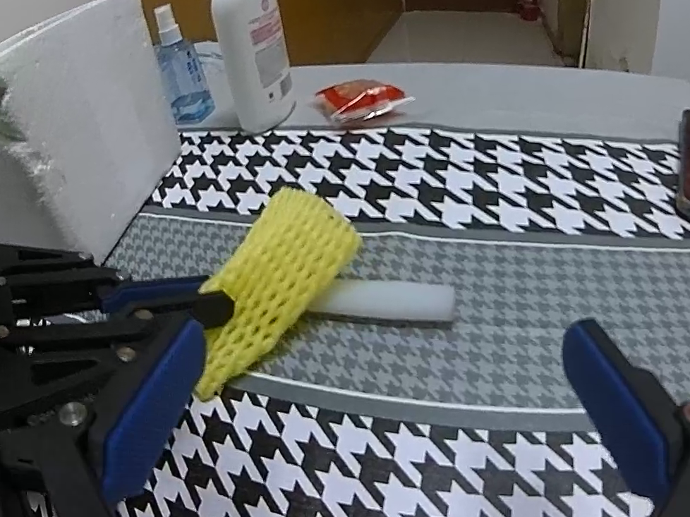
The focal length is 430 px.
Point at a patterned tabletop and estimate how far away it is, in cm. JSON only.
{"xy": [524, 295], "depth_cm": 20.8}
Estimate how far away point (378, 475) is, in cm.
14.4
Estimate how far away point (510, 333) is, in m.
0.19
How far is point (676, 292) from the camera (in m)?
0.19
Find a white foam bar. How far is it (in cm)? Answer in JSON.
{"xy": [394, 300], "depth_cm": 20.1}
